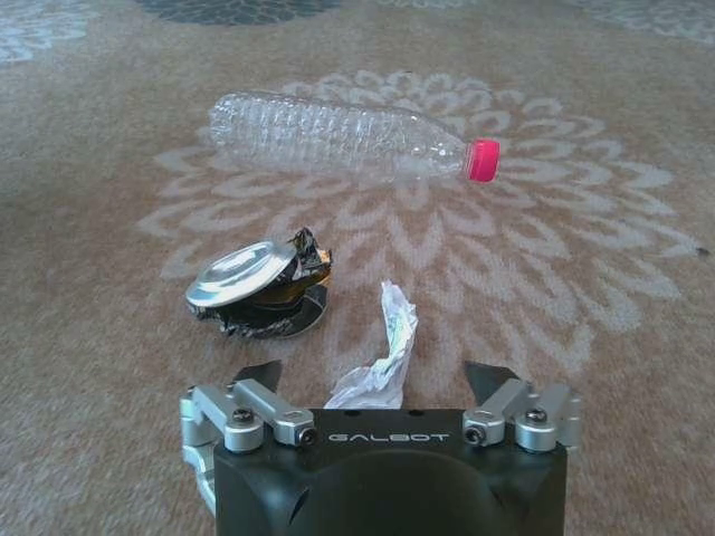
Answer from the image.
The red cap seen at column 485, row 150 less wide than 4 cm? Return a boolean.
true

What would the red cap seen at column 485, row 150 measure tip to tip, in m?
0.031 m

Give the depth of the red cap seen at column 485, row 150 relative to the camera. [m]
0.331 m

